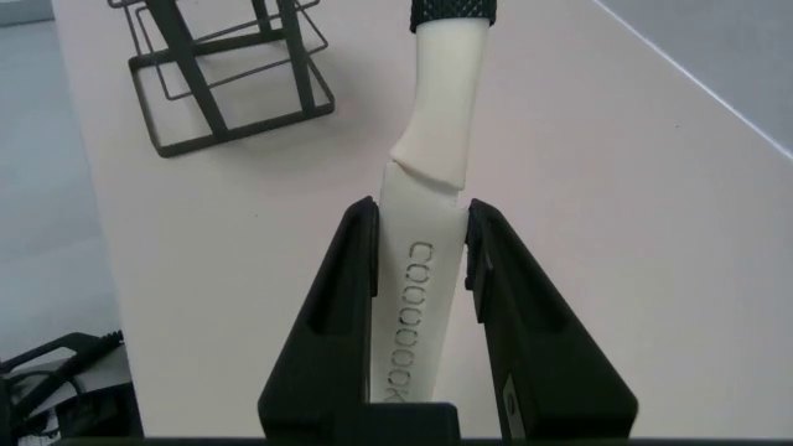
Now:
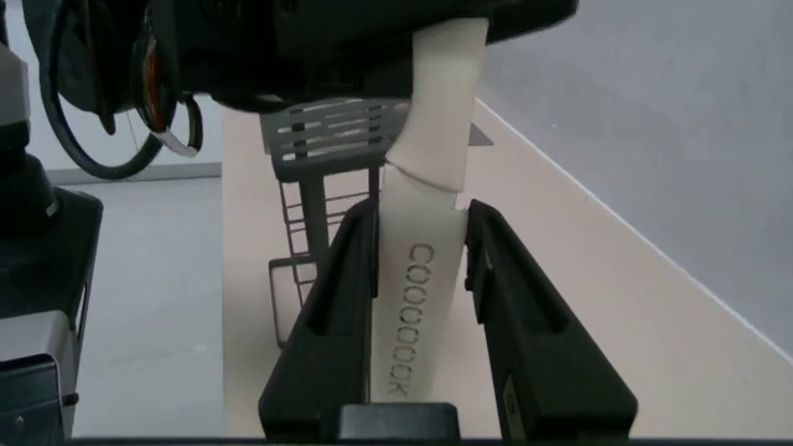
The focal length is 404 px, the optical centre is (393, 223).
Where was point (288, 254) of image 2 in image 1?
[147, 51]
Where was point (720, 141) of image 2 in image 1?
out of view
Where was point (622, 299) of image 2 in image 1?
[557, 52]
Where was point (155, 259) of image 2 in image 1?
[50, 123]
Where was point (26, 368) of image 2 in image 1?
out of view
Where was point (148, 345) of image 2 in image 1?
[76, 213]
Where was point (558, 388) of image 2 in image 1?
on the gripper
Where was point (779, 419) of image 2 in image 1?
[702, 146]
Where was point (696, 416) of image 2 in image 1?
[625, 156]
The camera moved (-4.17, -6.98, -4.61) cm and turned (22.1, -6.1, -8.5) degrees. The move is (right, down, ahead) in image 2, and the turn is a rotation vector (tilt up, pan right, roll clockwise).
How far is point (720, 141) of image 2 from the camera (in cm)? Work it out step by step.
Match in image 1: out of view, so can't triangulate
Depth by eye ≈ 49.6 cm
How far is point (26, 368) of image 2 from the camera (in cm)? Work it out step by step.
Match in image 1: out of view, so can't triangulate
Depth by eye ≈ 31.8 cm
